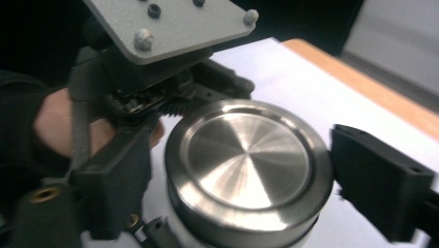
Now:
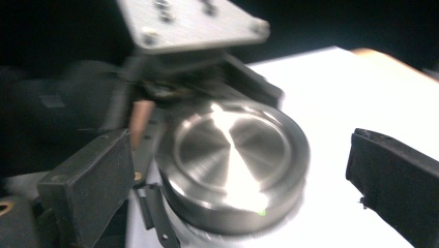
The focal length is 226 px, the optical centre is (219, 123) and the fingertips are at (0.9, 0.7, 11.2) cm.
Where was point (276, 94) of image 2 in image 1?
[249, 87]
